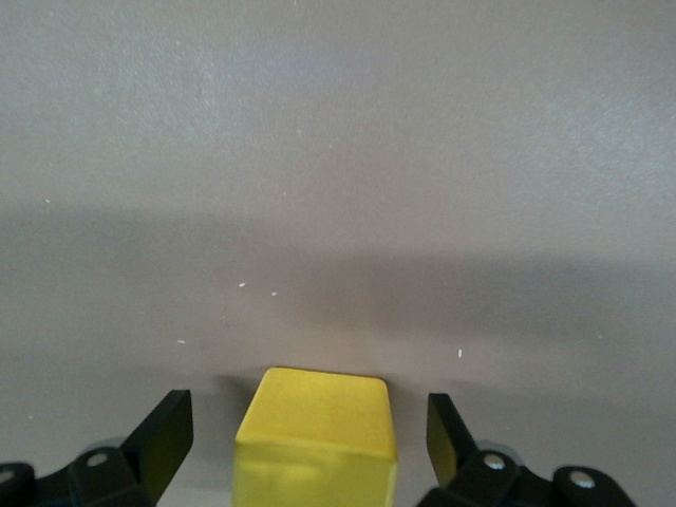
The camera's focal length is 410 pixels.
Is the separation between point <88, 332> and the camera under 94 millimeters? no
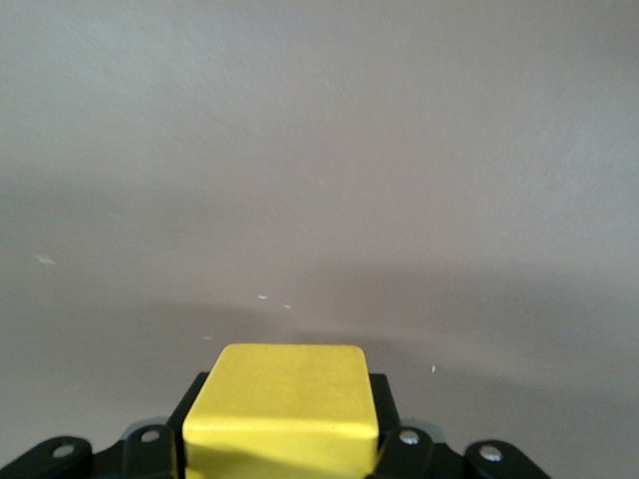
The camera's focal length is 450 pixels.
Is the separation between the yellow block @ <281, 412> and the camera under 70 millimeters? no
